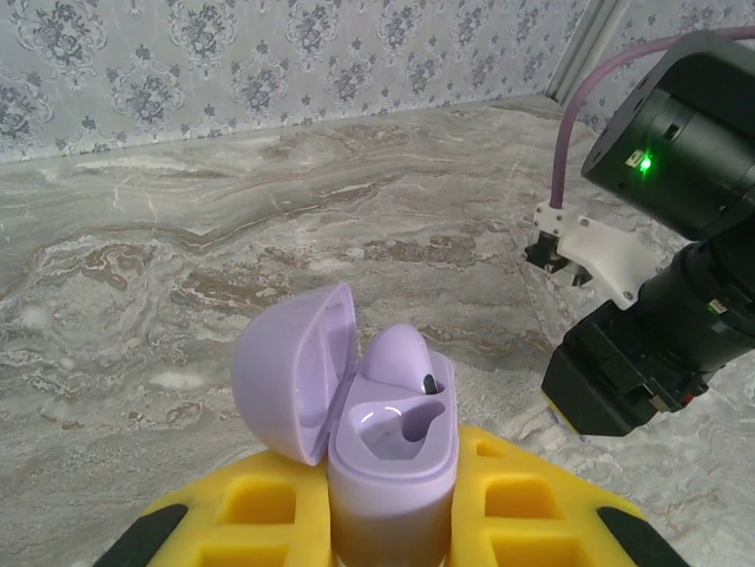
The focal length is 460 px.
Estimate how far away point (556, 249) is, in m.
0.285
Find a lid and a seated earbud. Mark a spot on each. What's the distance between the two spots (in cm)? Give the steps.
Lid: pixel (295, 354), depth: about 6.6 cm
Seated earbud: pixel (396, 359), depth: about 8.6 cm
Gap across the image: about 1.6 cm
Depth gap = 8.6 - 6.6 = 2.0 cm
Total distance = sqrt(gap across the image^2 + depth gap^2) = sqrt(1.6^2 + 2.0^2) = 2.6 cm
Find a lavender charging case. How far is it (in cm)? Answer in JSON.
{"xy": [304, 398], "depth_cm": 7.0}
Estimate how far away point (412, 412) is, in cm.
8.1
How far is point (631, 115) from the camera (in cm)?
19.0
